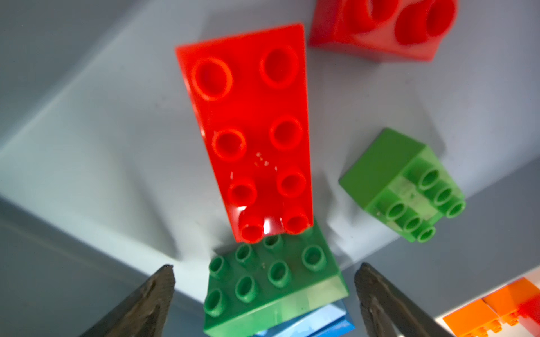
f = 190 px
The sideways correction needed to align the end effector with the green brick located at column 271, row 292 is 2 mm to the right.
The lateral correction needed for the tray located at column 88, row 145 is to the left.
